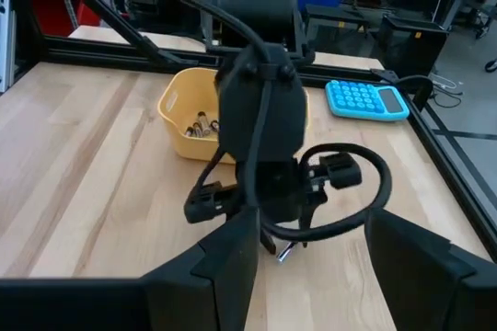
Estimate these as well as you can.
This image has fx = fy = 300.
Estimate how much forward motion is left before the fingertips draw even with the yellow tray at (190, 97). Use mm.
401

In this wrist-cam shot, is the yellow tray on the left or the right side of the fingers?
left

